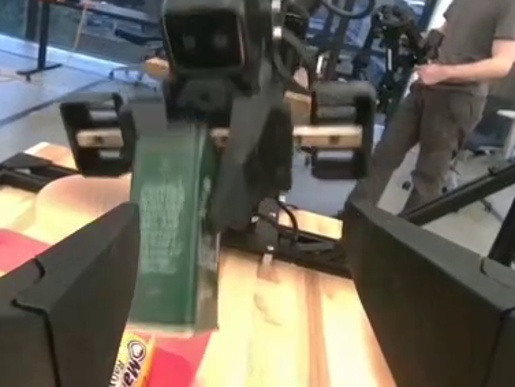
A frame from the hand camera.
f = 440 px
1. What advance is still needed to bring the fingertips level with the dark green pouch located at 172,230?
50 mm
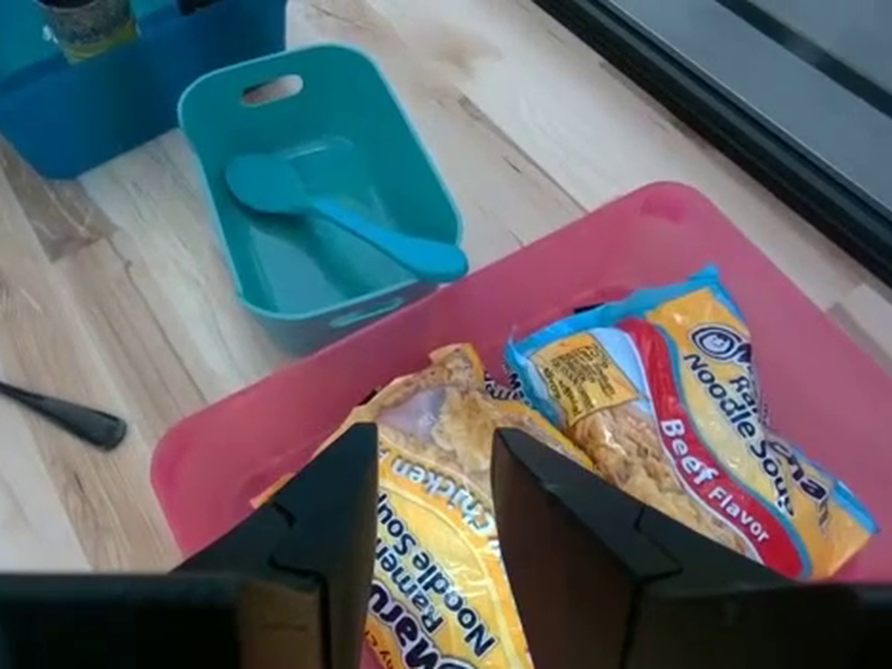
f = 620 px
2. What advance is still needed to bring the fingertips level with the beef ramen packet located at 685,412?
119 mm
